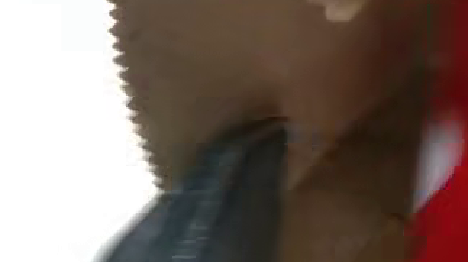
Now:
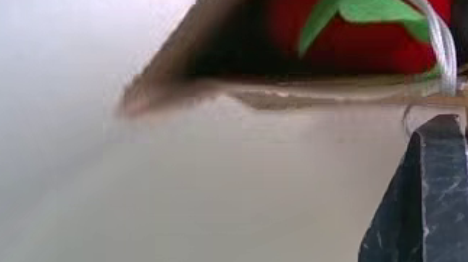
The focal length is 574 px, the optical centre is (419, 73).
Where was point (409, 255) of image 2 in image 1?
on the gripper
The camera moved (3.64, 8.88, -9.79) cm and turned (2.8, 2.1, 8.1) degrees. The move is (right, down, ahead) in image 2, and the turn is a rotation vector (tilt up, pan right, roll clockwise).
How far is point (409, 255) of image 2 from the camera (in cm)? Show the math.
In image 1: it moves with the camera, so can't triangulate
Estimated depth ≈ 6.2 cm
